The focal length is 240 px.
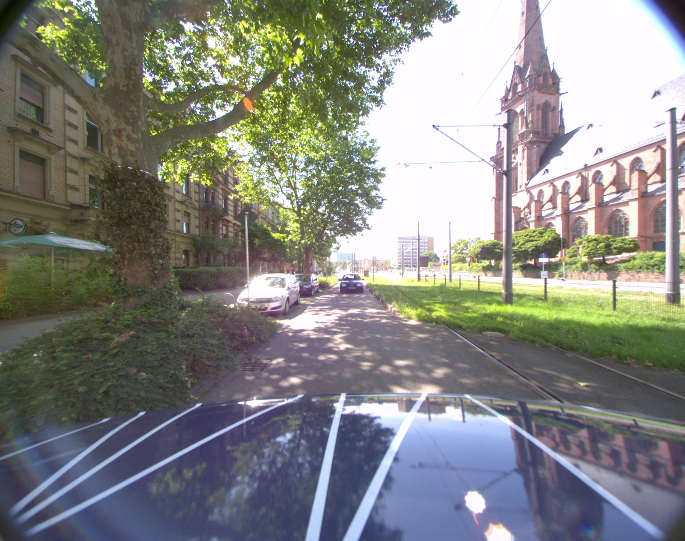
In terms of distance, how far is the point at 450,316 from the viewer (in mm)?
8012

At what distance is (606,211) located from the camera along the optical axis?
39254 mm

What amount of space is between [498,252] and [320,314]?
49.5 meters

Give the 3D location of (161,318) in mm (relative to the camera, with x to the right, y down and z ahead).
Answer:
(-3187, 789, 4212)

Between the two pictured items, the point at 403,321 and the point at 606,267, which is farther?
the point at 606,267

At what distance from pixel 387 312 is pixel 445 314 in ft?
7.19

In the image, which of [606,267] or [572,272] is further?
[572,272]

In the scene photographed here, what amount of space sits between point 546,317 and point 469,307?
2.52 meters

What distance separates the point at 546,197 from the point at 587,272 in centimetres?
3100

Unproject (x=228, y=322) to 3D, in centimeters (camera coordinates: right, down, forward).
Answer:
(-231, 99, 482)

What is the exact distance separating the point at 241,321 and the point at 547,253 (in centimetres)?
4457

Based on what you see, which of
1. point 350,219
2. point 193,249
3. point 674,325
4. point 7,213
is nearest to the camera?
point 674,325

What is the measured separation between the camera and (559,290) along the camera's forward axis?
18.1 metres

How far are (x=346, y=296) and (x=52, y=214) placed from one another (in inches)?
654

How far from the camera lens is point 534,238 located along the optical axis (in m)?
37.3

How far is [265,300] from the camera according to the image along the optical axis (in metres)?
8.01

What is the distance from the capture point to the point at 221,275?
17.9 meters

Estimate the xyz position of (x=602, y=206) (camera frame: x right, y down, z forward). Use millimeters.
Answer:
(42613, -10880, 39574)

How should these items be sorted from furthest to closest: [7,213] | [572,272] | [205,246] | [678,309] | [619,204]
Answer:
[619,204] → [572,272] → [205,246] → [7,213] → [678,309]

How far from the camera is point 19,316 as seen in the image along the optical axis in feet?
22.8

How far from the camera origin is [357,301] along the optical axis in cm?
1339

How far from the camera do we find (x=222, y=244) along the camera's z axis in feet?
79.3

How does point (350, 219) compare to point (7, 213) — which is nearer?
point (7, 213)
